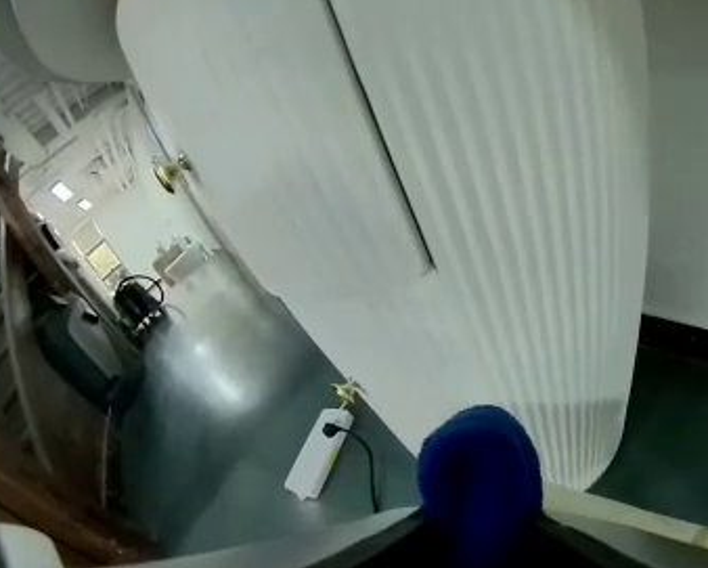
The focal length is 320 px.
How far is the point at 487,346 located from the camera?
183mm

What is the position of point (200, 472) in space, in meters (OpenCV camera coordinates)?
(-0.574, 0.602, 1.002)

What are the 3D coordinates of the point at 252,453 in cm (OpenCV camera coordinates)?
(-34.1, 49.6, 92.5)

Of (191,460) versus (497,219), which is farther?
(191,460)

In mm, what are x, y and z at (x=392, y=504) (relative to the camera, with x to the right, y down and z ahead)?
(50, 437, 544)

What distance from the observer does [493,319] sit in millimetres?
173

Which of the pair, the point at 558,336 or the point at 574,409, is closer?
the point at 558,336

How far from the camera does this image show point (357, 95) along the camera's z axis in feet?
0.413

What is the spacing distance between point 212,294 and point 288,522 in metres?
2.033

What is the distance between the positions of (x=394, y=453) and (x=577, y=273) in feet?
1.986

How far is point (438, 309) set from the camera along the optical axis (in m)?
0.175

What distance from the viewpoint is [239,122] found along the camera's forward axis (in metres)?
0.161

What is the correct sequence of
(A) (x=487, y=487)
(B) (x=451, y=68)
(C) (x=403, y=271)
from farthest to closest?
(C) (x=403, y=271) → (B) (x=451, y=68) → (A) (x=487, y=487)

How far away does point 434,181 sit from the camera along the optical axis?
138 millimetres

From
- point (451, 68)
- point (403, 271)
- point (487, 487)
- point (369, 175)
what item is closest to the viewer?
point (487, 487)

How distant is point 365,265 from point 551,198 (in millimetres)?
107

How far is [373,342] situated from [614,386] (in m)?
0.258

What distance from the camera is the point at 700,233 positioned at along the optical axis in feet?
1.002

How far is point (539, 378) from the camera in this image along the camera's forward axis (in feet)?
0.653

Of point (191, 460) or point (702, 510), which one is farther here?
point (191, 460)

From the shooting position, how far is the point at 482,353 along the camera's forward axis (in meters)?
0.185

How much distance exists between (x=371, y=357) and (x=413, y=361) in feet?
0.135

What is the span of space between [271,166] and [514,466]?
0.172m
